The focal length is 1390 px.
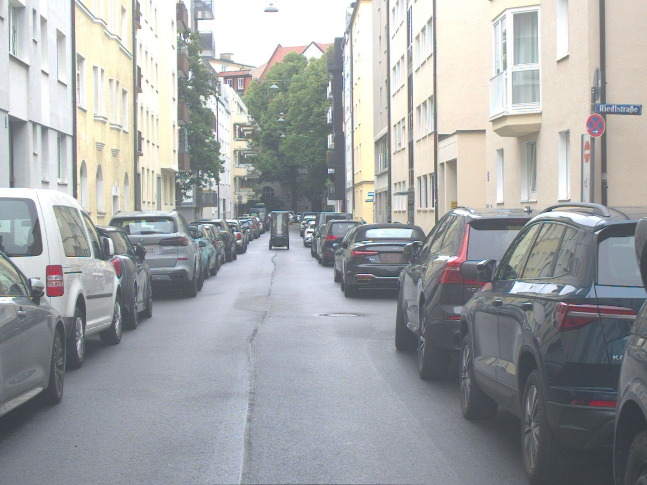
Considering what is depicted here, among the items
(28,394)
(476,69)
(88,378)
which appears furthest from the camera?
(476,69)

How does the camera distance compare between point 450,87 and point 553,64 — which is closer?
point 553,64

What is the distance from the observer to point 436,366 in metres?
12.7

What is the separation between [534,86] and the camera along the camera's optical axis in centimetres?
3007

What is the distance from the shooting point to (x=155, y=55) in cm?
6240

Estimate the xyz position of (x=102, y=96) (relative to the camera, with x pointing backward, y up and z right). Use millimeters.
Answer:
(-44647, 4697, -7132)

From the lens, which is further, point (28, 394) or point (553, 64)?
point (553, 64)

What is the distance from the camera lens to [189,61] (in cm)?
7550

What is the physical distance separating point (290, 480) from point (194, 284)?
1984 cm

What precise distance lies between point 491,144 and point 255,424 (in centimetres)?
3309

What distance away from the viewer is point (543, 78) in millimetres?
30047

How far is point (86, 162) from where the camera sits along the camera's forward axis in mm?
40388

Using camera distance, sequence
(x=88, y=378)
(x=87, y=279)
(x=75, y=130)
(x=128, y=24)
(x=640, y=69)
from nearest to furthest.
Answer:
(x=88, y=378) → (x=87, y=279) → (x=640, y=69) → (x=75, y=130) → (x=128, y=24)

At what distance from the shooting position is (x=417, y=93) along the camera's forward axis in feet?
197

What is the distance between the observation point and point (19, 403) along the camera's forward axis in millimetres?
9521

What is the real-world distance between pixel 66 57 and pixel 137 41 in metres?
19.3

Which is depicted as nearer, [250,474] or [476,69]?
[250,474]

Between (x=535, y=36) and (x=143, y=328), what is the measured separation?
47.7 ft

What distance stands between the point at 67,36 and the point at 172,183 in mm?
33674

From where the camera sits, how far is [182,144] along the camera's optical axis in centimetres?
7140

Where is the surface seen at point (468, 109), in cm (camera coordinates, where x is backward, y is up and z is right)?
(-4743, 452, 496)

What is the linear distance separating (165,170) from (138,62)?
1321cm

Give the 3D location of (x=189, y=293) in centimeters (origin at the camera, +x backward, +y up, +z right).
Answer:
(-2693, -99, -260)
